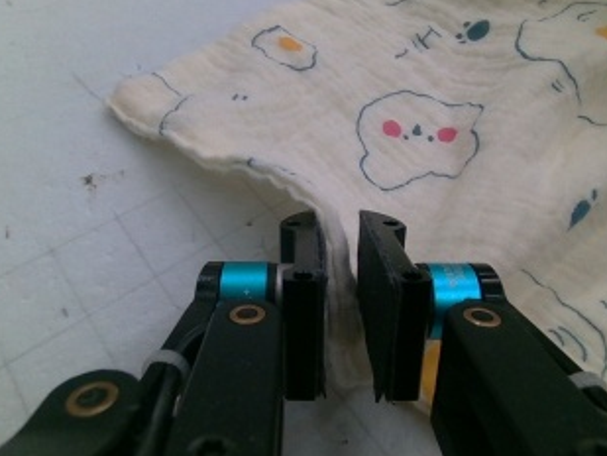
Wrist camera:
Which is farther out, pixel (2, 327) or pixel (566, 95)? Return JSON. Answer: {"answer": "pixel (566, 95)"}
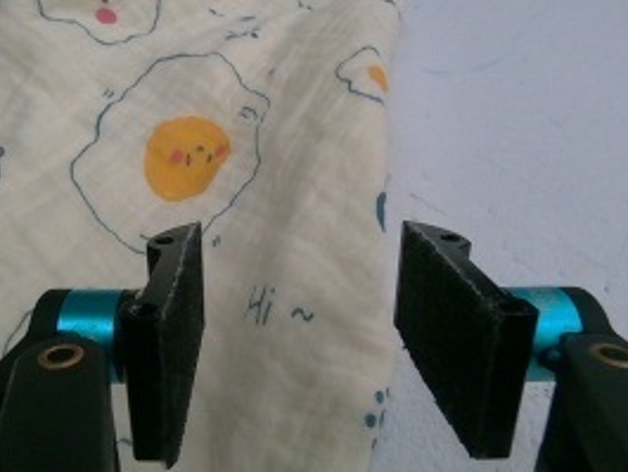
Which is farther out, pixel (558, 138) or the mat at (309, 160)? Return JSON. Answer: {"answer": "pixel (558, 138)"}
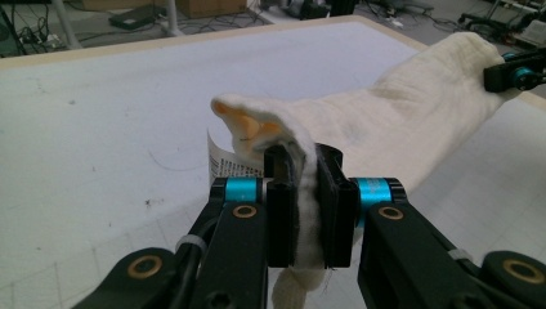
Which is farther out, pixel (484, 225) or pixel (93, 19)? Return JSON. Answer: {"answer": "pixel (93, 19)"}
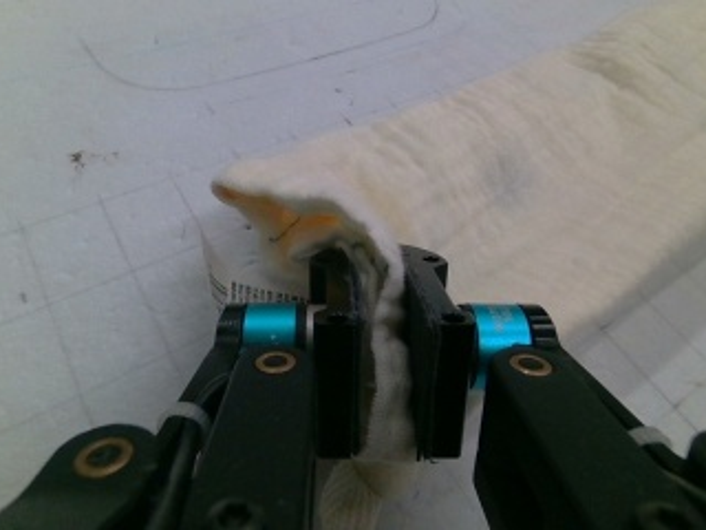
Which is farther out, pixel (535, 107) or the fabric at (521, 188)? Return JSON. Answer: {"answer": "pixel (535, 107)"}
